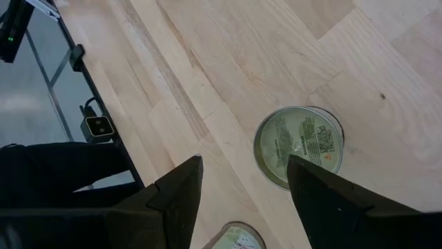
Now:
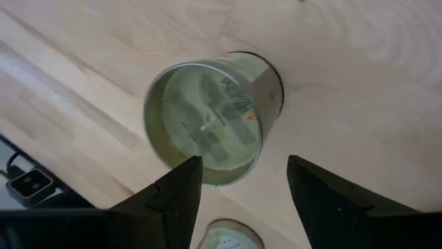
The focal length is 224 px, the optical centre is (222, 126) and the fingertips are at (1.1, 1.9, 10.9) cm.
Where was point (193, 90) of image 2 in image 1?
[295, 123]
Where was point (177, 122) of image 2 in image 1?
[271, 138]
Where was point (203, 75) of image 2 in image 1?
[308, 117]
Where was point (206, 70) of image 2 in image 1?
[314, 116]
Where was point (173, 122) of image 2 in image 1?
[268, 137]
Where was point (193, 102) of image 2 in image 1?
[290, 130]
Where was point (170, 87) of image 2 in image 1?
[279, 114]
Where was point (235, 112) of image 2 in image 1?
[317, 149]
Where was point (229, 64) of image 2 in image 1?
[330, 119]
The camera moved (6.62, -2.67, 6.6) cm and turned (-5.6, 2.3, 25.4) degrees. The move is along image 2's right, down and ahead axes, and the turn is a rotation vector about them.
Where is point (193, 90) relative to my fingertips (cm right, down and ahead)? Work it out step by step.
In image 1: (295, 123)
Lens distortion: small
Corrected for the turn = (295, 123) rotated by (5.6, -2.3, -25.4) degrees = (273, 73)
Disparity in x = 273 - 193 = 80 px
Pixels from centre = 273 - 222 = 51 px
Depth = (focal length * move right - pixels from centre * move ahead) / disparity = (224 * 6.62 - 51 * 6.6) / 80 = (1482.88 - 336.6) / 80 = 1146.28 / 80 = 14.3 cm
Right of the camera = (x - centre x) * depth / focal length = (193 - 222) * 14.3 / 224 = -1.9 cm
Down from the camera = (y - centre y) * depth / focal length = (90 - 126) * 14.3 / 224 = -2.3 cm
From the fingertips = (right, down, depth) - fingertips = (-1.9, -2.3, 14.3) - (1.1, 1.9, 10.9) = (-3.0, -4.2, 3.4) cm
Would the fingertips close on that exact spot? no
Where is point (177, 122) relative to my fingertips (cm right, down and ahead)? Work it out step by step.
In image 1: (271, 138)
Lens distortion: small
Corrected for the turn = (271, 138) rotated by (5.6, -2.3, -25.4) degrees = (258, 97)
Disparity in x = 258 - 177 = 81 px
Pixels from centre = 258 - 222 = 36 px
Depth = (focal length * move right - pixels from centre * move ahead) / disparity = (224 * 6.62 - 36 * 6.6) / 81 = (1482.88 - 237.6) / 81 = 1245.28 / 81 = 15.4 cm
Right of the camera = (x - centre x) * depth / focal length = (177 - 222) * 15.4 / 224 = -3.1 cm
Down from the camera = (y - centre y) * depth / focal length = (122 - 126) * 15.4 / 224 = -0.3 cm
From the fingertips = (right, down, depth) - fingertips = (-3.1, -0.3, 15.4) - (1.1, 1.9, 10.9) = (-4.2, -2.2, 4.5) cm
Would the fingertips close on that exact spot? no
